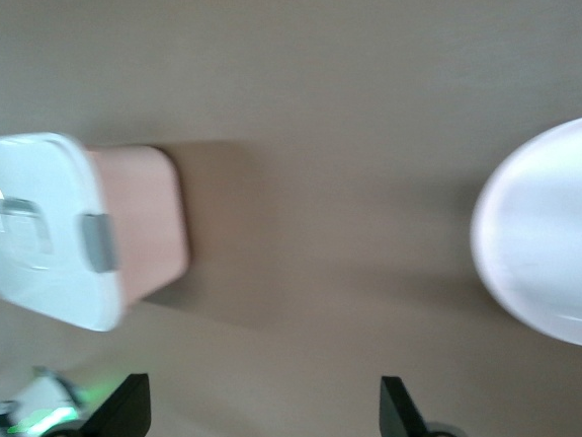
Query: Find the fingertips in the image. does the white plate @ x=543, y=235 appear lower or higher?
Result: higher
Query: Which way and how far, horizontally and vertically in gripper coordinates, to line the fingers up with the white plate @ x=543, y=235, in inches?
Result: right 8.6 inches, up 1.8 inches
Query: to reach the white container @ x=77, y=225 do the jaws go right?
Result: no
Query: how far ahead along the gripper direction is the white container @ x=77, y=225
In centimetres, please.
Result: 27.6 centimetres
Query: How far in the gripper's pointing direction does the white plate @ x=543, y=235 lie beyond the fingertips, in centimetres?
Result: 16.3 centimetres
